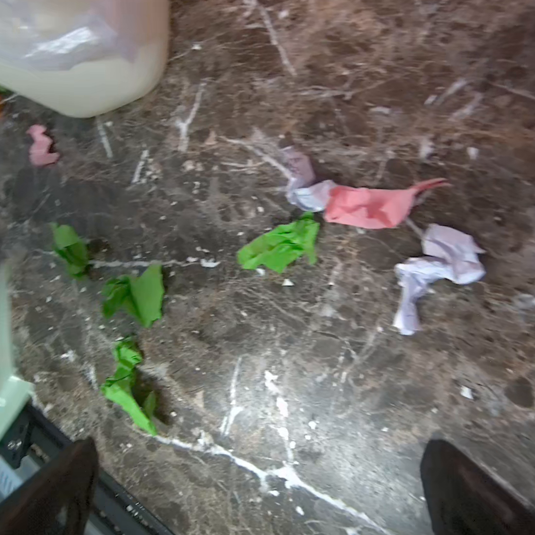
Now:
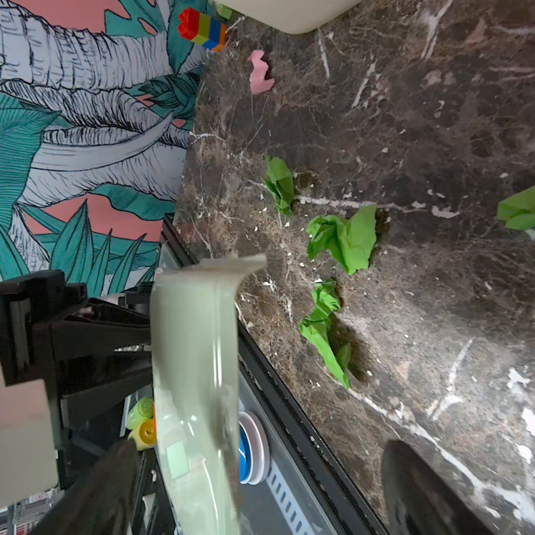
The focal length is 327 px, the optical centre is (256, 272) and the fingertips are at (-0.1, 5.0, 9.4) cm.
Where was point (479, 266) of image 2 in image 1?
[236, 300]
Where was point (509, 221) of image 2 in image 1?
[244, 264]
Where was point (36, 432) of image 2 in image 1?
out of view
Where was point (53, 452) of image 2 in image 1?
out of view
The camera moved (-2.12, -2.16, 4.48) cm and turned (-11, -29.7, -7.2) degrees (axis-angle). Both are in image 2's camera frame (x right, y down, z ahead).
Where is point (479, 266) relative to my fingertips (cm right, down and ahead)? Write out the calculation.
Match in image 1: (236, 300)
Lens distortion: small
With the camera's turn undone = (236, 300) rotated by (11, 29.7, 7.2) degrees = (418, 244)
Disparity in x = 418 - 479 = -61 px
Pixels from centre = 418 - 256 = 162 px
Depth = (focal length * move right - pixels from centre * move ahead) / disparity = (327 * (-2.12) - 162 * 4.48) / (-61) = (-693.24 - 725.76) / (-61) = -1419 / (-61) = 23.3 cm
Right of the camera = (x - centre x) * depth / focal length = (479 - 256) * 23.3 / 327 = 15.9 cm
Down from the camera = (y - centre y) * depth / focal length = (266 - 272) * 23.3 / 327 = -0.4 cm
From the fingertips = (right, down, depth) - fingertips = (15.9, -0.4, 23.3) - (-0.1, 5.0, 9.4) = (16.0, -5.4, 13.9) cm
Would the fingertips close on that exact spot? no
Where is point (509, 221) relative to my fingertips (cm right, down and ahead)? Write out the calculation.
Match in image 1: (244, 264)
Lens distortion: small
With the camera's turn undone = (244, 264) rotated by (11, 29.7, 7.2) degrees = (435, 204)
Disparity in x = 435 - 509 = -74 px
Pixels from centre = 435 - 256 = 179 px
Depth = (focal length * move right - pixels from centre * move ahead) / disparity = (327 * (-2.12) - 179 * 4.48) / (-74) = (-693.24 - 801.92) / (-74) = -1495.16 / (-74) = 20.2 cm
Right of the camera ≈ 15.6 cm
Down from the camera ≈ -3.0 cm
From the fingertips = (right, down, depth) - fingertips = (15.6, -3.0, 20.2) - (-0.1, 5.0, 9.4) = (15.7, -8.0, 10.8) cm
Would the fingertips close on that exact spot? no
